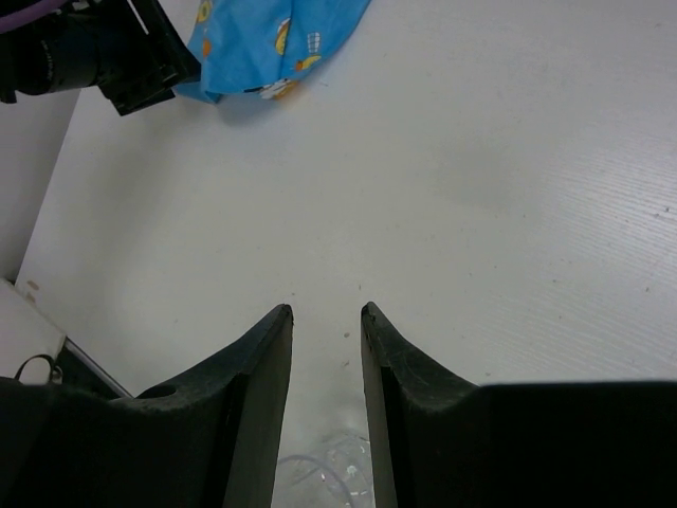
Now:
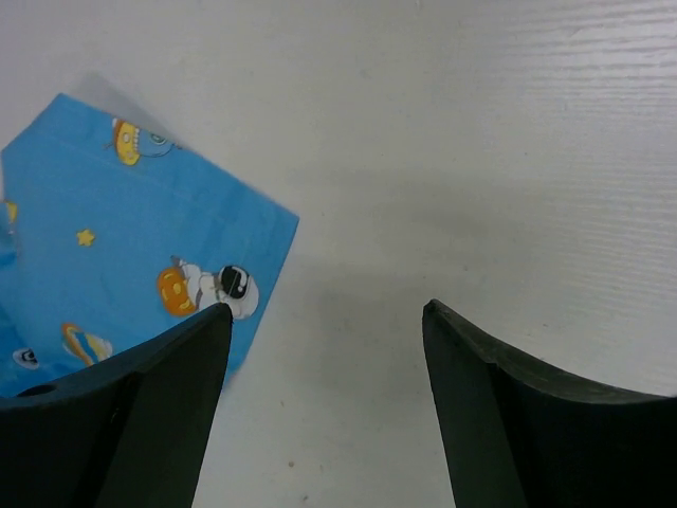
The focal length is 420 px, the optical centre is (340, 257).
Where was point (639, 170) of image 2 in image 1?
[640, 179]
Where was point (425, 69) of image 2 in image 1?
[541, 100]
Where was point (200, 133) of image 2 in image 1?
[383, 97]
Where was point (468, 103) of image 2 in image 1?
[559, 123]
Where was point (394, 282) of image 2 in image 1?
[479, 212]
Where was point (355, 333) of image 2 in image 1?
[440, 241]
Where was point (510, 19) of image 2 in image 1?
[595, 88]
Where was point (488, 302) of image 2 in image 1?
[535, 235]
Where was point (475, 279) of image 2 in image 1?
[531, 220]
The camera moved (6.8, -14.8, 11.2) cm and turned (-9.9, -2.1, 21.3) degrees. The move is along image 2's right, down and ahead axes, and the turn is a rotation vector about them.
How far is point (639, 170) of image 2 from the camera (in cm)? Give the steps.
Match in image 1: (640, 179)
Lens distortion: small
With the camera's turn undone = (640, 179) rotated by (9.9, 2.1, -21.3) degrees = (619, -21)
Disparity in y = -21 - 170 = -191 px
Pixels from centre = -21 - 257 = -278 px
Depth = (focal length · move down - pixels from centre · move ahead) / disparity = (420 · (-14.8) - (-278) · 11.2) / (-191) = (-6216 - (-3113.6)) / (-191) = -3102.4 / (-191) = 16.2 cm
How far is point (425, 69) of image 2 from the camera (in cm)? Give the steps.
Match in image 1: (541, 100)
Lens distortion: small
With the camera's turn undone = (541, 100) rotated by (9.9, 2.1, -21.3) degrees = (488, -67)
Disparity in y = -67 - 69 = -136 px
Pixels from centre = -67 - 257 = -324 px
Depth = (focal length · move down - pixels from centre · move ahead) / disparity = (420 · (-14.8) - (-324) · 11.2) / (-136) = (-6216 - (-3628.8)) / (-136) = -2587.2 / (-136) = 19.0 cm
